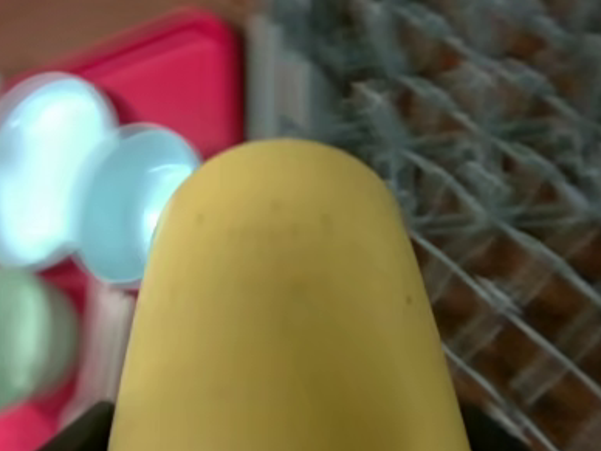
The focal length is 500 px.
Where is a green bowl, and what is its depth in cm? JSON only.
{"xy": [8, 354], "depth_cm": 44.8}
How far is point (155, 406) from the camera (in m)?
0.070
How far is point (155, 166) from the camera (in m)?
0.398
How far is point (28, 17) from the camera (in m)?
0.548
